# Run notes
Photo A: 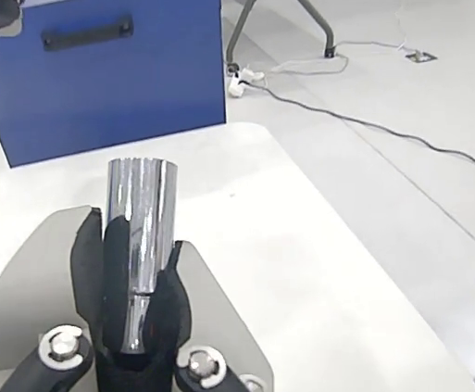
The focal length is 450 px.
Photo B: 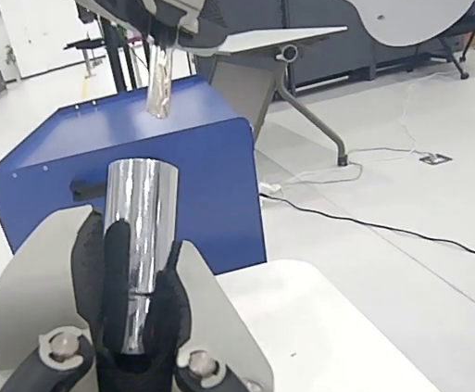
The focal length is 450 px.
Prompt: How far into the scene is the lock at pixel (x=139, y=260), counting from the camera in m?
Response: 0.107 m

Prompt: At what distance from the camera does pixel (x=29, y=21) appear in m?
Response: 6.725 m

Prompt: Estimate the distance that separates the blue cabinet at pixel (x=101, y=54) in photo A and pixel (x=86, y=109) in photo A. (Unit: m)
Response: 0.094 m

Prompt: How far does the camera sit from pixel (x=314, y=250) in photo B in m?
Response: 1.950 m

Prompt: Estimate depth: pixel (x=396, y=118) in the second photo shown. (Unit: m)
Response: 3.438 m

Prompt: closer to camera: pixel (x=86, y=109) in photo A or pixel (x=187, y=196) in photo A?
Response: Pixel (x=187, y=196) in photo A

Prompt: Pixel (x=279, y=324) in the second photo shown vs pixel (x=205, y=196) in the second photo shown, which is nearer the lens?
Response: Pixel (x=279, y=324) in the second photo shown

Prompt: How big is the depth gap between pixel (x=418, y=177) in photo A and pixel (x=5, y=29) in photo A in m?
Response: 1.475 m

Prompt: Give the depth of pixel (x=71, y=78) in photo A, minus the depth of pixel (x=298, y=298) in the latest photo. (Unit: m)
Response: 0.109 m

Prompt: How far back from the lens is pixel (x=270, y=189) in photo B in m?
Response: 2.630 m

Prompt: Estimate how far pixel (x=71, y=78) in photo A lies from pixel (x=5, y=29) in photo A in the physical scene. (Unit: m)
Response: 0.486 m

